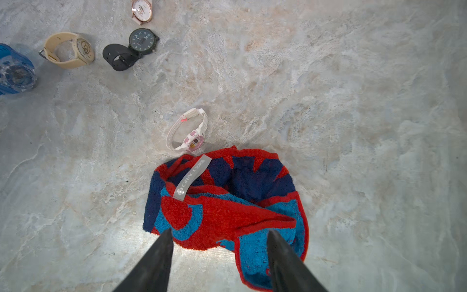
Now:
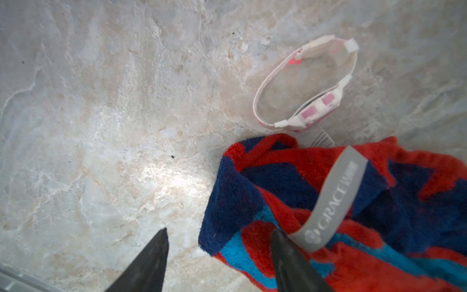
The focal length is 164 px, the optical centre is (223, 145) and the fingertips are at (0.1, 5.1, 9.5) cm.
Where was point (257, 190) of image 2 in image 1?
[165, 179]
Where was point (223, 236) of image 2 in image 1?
[154, 214]
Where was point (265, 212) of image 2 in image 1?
[163, 189]
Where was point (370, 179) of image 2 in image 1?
[222, 166]
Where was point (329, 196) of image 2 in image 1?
[188, 173]
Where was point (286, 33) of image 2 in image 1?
[179, 108]
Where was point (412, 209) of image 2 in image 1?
[248, 177]
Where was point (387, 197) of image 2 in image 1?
[235, 173]
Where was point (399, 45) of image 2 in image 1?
[229, 107]
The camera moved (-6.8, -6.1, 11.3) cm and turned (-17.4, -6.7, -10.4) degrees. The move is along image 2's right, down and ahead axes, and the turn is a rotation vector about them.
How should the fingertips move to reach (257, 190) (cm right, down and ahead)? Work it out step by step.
Match in image 1: (165, 179)
Lens distortion: small
Corrected for the turn = (165, 179) rotated by (17.4, 6.7, 10.4) degrees = (186, 120)
Shift in x = 186 - 257 = -71 px
Pixels from centre = 186 - 223 = -37 px
Depth = (focal length * move right - pixels from centre * move ahead) / shift = (164 * (-6.8) - (-37) * 11.3) / (-71) = (-1115.2 - (-418.1)) / (-71) = -697.1 / (-71) = 9.8 cm
Right of the camera: about 2.0 cm
Down from the camera: about 2.5 cm
From the fingertips = (right, down, depth) - fingertips = (2.0, 2.5, 9.8) - (0.1, 5.1, 9.5) = (1.9, -2.6, 0.3) cm
Between the fingers? no
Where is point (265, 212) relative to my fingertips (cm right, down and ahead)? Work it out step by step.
Match in image 1: (163, 189)
Lens distortion: small
Corrected for the turn = (163, 189) rotated by (17.4, 6.7, 10.4) degrees = (183, 129)
Shift in y = 129 - 212 = -83 px
Pixels from centre = 129 - 145 = -16 px
Depth = (focal length * move down - pixels from centre * move ahead) / shift = (164 * (-6.1) - (-16) * 11.3) / (-83) = (-1000.4 - (-180.8)) / (-83) = -819.6 / (-83) = 9.9 cm
Right of the camera: about 2.6 cm
Down from the camera: about 3.7 cm
From the fingertips = (right, down, depth) - fingertips = (2.6, 3.7, 9.9) - (0.1, 5.1, 9.5) = (2.5, -1.4, 0.4) cm
Between the fingers? maybe
